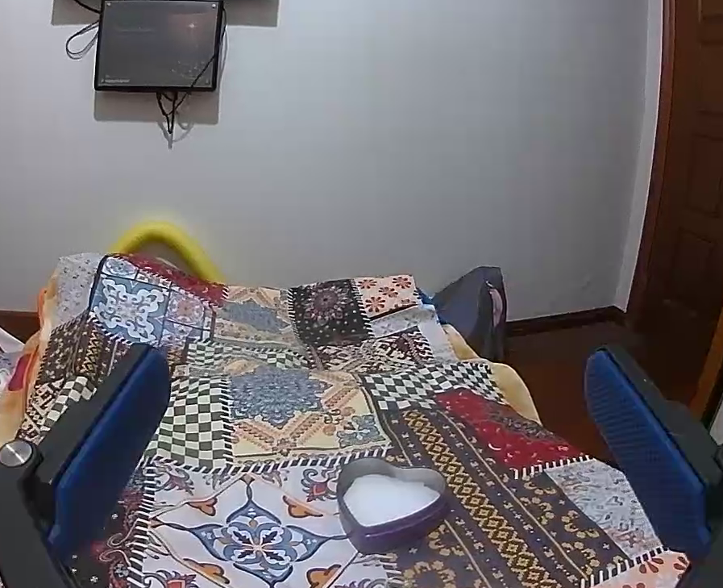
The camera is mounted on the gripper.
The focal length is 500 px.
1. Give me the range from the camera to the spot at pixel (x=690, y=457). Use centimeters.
7
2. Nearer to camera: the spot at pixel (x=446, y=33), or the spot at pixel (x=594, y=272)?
spot at pixel (x=446, y=33)
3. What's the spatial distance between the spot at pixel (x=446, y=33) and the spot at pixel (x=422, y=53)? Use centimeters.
12
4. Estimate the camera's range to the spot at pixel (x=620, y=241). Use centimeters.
215
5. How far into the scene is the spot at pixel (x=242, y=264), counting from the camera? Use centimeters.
166
